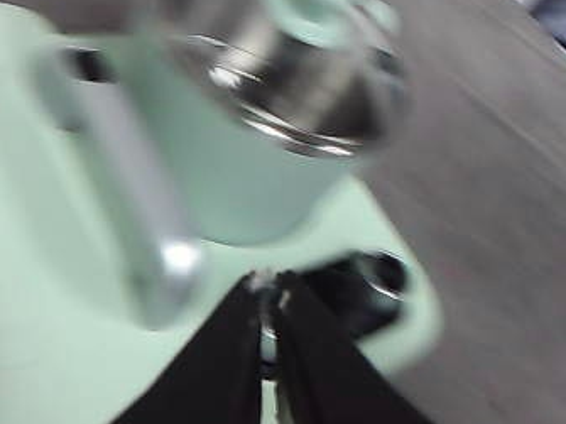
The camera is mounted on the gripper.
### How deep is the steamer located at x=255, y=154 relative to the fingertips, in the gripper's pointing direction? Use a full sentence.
Counting only the direction the gripper points, the steamer located at x=255, y=154 is ahead of the jaw tips by 23.3 centimetres.

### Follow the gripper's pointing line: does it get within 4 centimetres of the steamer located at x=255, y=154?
Nope

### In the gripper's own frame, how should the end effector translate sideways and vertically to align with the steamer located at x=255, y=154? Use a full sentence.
The alignment correction needed for the steamer located at x=255, y=154 in the tool frame is 0.7 centimetres left and 7.6 centimetres down.

